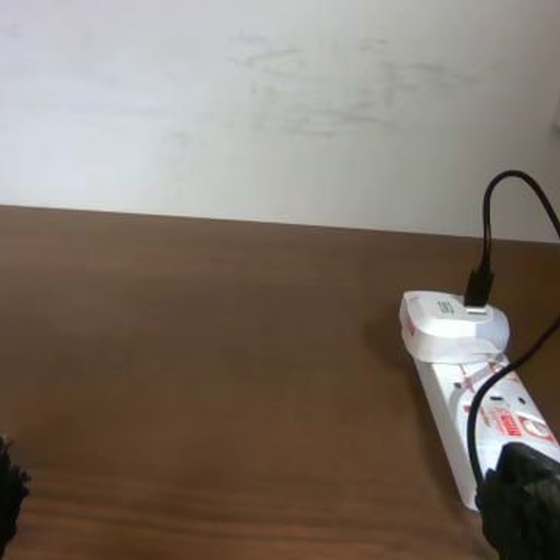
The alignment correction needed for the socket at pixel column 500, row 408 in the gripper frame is 155 millimetres to the right and 138 millimetres down.
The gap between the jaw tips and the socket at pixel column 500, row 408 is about 280 millimetres.
